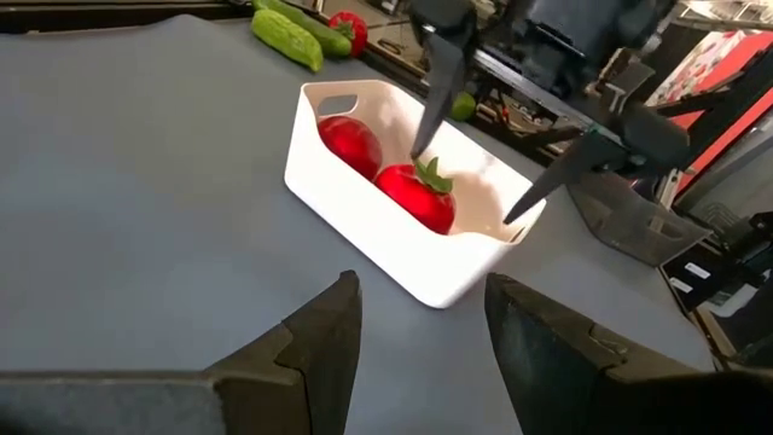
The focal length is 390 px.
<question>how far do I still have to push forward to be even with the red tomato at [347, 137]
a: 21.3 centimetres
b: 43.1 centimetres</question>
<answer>a: 21.3 centimetres</answer>
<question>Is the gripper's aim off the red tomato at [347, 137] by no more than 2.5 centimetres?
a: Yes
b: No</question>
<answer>b: No</answer>
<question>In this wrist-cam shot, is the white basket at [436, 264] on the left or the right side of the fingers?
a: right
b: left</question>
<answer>a: right</answer>
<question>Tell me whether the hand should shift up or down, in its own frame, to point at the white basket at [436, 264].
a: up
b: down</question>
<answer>b: down</answer>
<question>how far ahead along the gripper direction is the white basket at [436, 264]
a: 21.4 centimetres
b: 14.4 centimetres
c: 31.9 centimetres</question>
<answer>b: 14.4 centimetres</answer>
